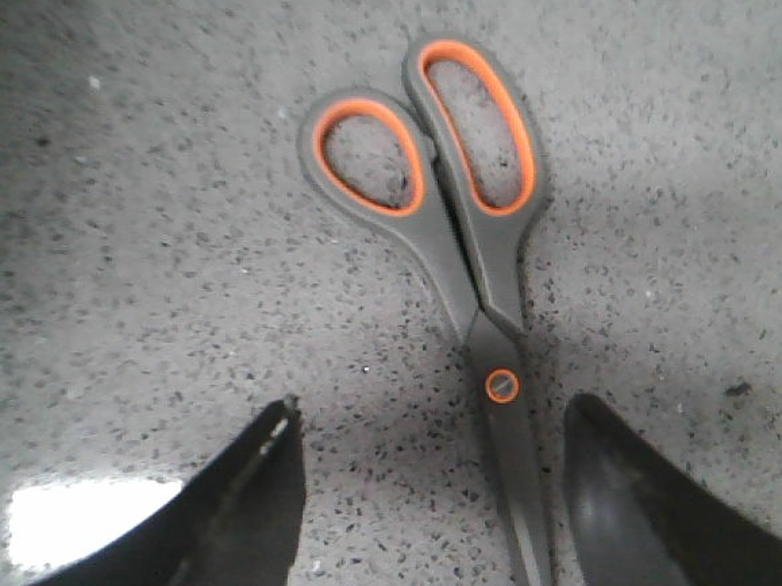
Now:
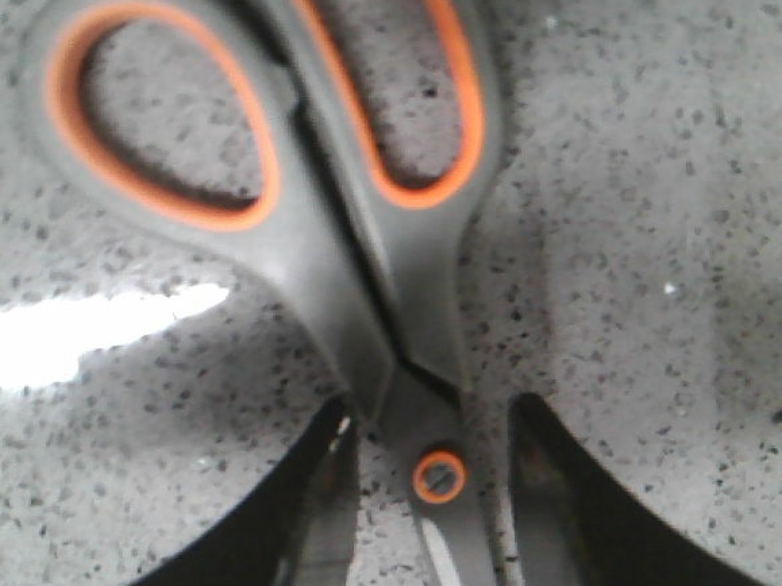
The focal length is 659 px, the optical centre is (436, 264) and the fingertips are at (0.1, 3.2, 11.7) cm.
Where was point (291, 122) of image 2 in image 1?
[431, 165]
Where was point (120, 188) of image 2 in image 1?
[339, 190]
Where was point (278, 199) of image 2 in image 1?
[420, 202]
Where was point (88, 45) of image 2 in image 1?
[330, 124]
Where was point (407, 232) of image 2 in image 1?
[489, 230]
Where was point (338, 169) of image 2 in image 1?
[454, 195]
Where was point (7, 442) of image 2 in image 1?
[241, 335]
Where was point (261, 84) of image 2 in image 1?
[418, 141]
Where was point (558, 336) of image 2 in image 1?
[578, 315]
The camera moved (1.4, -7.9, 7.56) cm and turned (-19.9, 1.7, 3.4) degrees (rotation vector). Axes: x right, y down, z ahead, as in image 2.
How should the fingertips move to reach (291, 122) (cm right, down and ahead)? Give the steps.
Match in image 1: (431, 165)
Lens distortion: small
Without the rotation = (431, 165) rotated by (19.9, -1.7, -3.4) degrees = (395, -92)
Disparity in y = -92 - 122 = -214 px
Pixels from centre = -92 - 264 = -356 px
Depth = (focal length · move down - pixels from centre · move ahead) / disparity = (659 · (-7.9) - (-356) · 7.56) / (-214) = (-5206.1 - (-2691.36)) / (-214) = -2514.74 / (-214) = 11.8 cm
Right of the camera = (x - centre x) · depth / focal length = (291 - 436) · 11.8 / 659 = -2.6 cm
Down from the camera = (y - centre y) · depth / focal length = (122 - 264) · 11.8 / 659 = -2.5 cm
From the fingertips = (right, down, depth) - fingertips = (-2.6, -2.5, 11.8) - (0.1, 3.2, 11.7) = (-2.7, -5.7, 0.1) cm
Between the fingers? no
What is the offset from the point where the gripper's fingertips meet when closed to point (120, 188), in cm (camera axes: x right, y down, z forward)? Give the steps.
Match in image 1: (339, 190)
Lens distortion: small
Without the rotation = (339, 190) rotated by (19.9, -1.7, -3.4) degrees = (295, -55)
Disparity in y = -55 - 188 = -243 px
Pixels from centre = -55 - 264 = -319 px
Depth = (focal length · move down - pixels from centre · move ahead) / disparity = (659 · (-7.9) - (-319) · 7.56) / (-243) = (-5206.1 - (-2411.64)) / (-243) = -2794.46 / (-243) = 11.5 cm
Right of the camera = (x - centre x) · depth / focal length = (120 - 436) · 11.5 / 659 = -5.5 cm
Down from the camera = (y - centre y) · depth / focal length = (188 - 264) · 11.5 / 659 = -1.3 cm
From the fingertips = (right, down, depth) - fingertips = (-5.5, -1.3, 11.5) - (0.1, 3.2, 11.7) = (-5.6, -4.5, -0.2) cm
Between the fingers? no
